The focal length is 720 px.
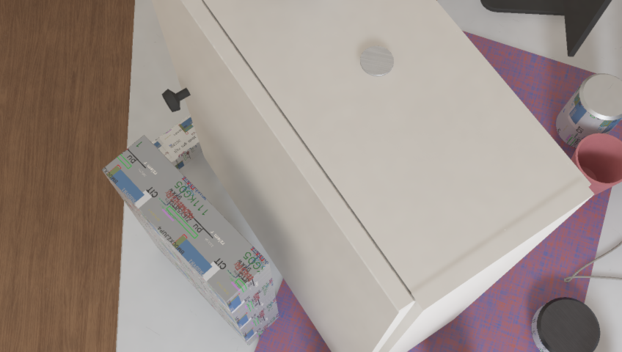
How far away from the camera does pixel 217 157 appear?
94.0cm

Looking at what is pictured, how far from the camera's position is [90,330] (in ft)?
5.677

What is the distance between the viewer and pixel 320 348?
39.14 inches

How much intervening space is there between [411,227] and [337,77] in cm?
13.0

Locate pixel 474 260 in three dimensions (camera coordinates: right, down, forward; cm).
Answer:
(11.3, 5.9, 50.2)

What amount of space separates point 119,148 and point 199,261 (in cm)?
125.0

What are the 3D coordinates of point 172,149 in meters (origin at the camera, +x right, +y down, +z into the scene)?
(-0.203, -0.039, 1.059)

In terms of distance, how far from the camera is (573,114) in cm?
104.4

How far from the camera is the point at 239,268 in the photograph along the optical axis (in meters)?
0.719

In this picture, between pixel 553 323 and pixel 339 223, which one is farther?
pixel 553 323

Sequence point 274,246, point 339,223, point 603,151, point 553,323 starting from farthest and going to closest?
point 603,151
point 553,323
point 274,246
point 339,223

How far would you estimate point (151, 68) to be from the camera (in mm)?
1150

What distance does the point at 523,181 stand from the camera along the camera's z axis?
524 mm

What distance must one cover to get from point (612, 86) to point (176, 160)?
0.630m

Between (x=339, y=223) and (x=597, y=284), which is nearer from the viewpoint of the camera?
(x=339, y=223)

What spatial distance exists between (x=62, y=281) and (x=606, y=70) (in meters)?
1.312

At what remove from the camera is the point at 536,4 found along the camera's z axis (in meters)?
1.188

